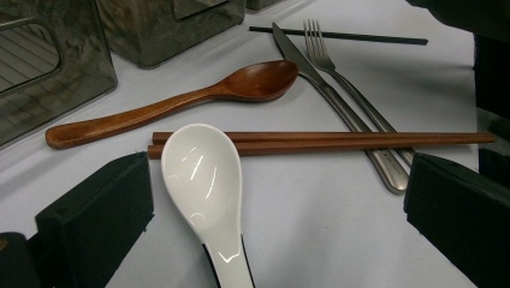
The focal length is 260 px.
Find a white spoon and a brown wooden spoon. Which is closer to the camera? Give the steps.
White spoon: at (201, 163), depth ≈ 14.7 cm
Brown wooden spoon: at (259, 82), depth ≈ 20.9 cm
Depths: 14.7 < 20.9
Answer: white spoon
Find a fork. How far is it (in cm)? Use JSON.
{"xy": [314, 40], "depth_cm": 27.7}
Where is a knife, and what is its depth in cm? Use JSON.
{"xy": [393, 175], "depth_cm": 17.3}
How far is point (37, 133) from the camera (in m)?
0.161
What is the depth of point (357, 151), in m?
0.190
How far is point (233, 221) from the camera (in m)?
0.130
